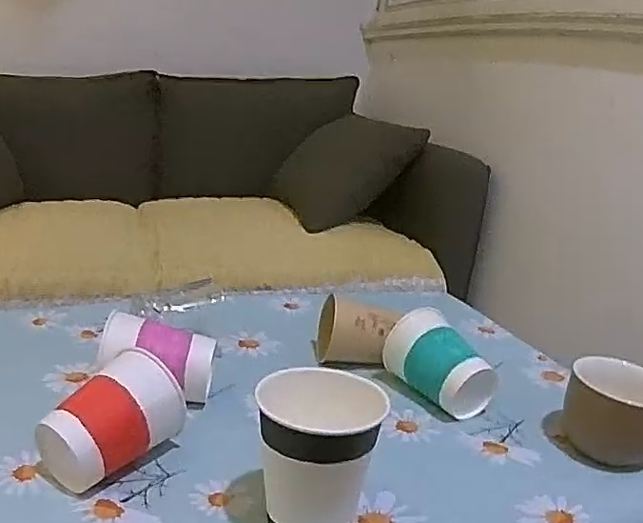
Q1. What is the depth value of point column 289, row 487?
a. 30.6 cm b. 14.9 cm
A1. a

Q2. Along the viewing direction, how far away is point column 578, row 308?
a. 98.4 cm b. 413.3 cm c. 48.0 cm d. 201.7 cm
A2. a

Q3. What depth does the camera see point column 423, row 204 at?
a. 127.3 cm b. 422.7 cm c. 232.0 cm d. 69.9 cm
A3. a

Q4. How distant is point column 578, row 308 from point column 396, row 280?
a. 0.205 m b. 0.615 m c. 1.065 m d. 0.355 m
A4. d

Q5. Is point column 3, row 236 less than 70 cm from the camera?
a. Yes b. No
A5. b

